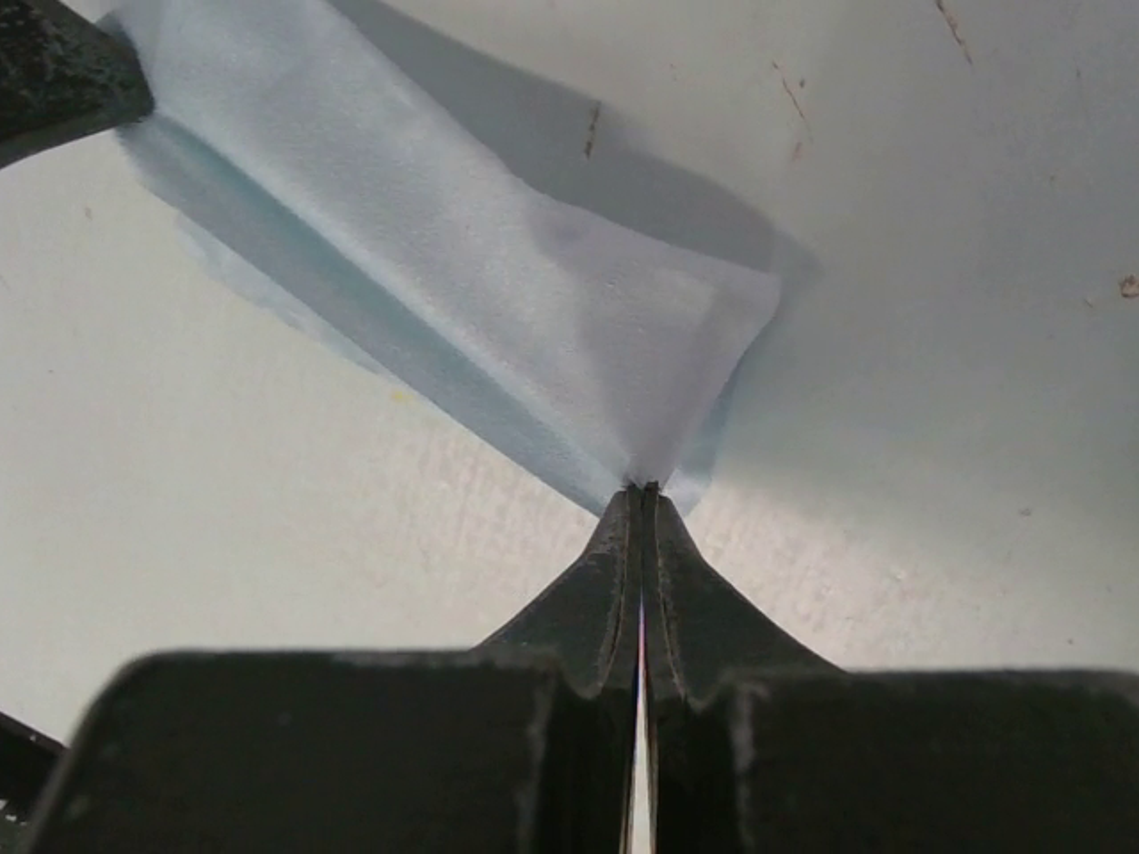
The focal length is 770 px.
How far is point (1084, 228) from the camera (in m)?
0.137
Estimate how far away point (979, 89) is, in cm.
13.4
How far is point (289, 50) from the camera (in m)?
0.148
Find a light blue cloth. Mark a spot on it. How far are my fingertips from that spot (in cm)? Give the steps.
Where the fingertips would meet: at (642, 514), depth ≈ 14.9 cm
Light blue cloth: at (568, 330), depth ≈ 14.9 cm
Forward = object depth − fingertip depth = 14.9 − 14.9 = 0.0 cm
Right of the fingertips ≈ -1.4 cm
Down from the fingertips ≈ -3.6 cm
Straight-line distance = √(forward² + right² + down²) = √(0.0² + (-1.4)² + (-3.6)²) = 3.9 cm
